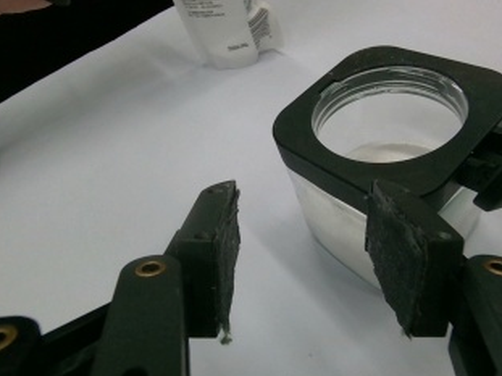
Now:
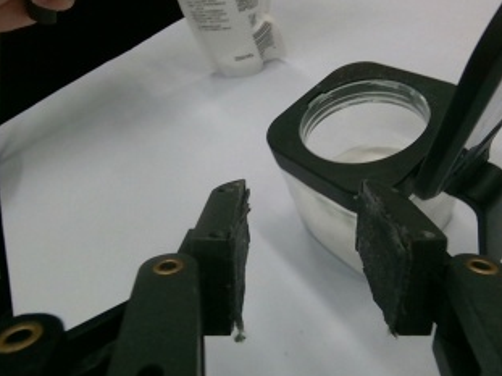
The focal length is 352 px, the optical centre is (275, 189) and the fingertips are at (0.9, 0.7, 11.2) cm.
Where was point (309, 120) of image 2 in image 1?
[320, 111]
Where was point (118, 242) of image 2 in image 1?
[102, 245]
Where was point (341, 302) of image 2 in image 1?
[347, 310]
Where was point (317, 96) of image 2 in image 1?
[329, 84]
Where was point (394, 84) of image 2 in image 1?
[420, 71]
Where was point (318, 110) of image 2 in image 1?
[331, 101]
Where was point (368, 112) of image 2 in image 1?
[386, 104]
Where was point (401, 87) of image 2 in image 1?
[428, 75]
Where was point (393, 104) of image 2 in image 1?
[416, 94]
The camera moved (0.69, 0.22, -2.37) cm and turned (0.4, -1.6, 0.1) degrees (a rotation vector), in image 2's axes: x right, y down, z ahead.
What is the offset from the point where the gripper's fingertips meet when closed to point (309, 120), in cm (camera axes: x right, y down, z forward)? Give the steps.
In image 1: (320, 111)
Lens distortion: small
Without the rotation = (320, 111) rotated by (-0.4, 1.6, -0.1) degrees = (330, 113)
Parallax in x = 330 - 309 = 21 px
Pixels from centre = 330 - 275 = 55 px
Depth = (focal length * move right - pixels from centre * move ahead) / parallax = (352 * 0.69 - 55 * (-2.37)) / 21 = (242.88 - (-130.35)) / 21 = 373.23 / 21 = 17.8 cm
Right of the camera = (x - centre x) * depth / focal length = (309 - 275) * 17.8 / 352 = 1.7 cm
Down from the camera = (y - centre y) * depth / focal length = (120 - 189) * 17.8 / 352 = -3.5 cm
Offset = (right, down, depth) - fingertips = (1.7, -3.5, 17.8) - (0.9, 0.7, 11.2) = (0.8, -4.2, 6.6) cm
If I closed now, would that point be between the fingertips? no
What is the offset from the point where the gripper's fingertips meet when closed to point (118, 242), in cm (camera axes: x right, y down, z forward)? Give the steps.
In image 1: (102, 245)
Lens distortion: small
Without the rotation = (102, 245) rotated by (-0.4, 1.6, -0.1) degrees = (114, 247)
Parallax in y = 247 - 242 = 5 px, too small to triangulate
Depth by eye ~ 26.8 cm
Right of the camera = (x - centre x) * depth / focal length = (118 - 275) * 26.8 / 352 = -12.0 cm
Down from the camera = (y - centre y) * depth / focal length = (242 - 189) * 26.8 / 352 = 4.0 cm
Offset = (right, down, depth) - fingertips = (-12.0, 4.0, 26.8) - (0.9, 0.7, 11.2) = (-12.9, 3.3, 15.6) cm
If I closed now, would that point be between the fingertips? no
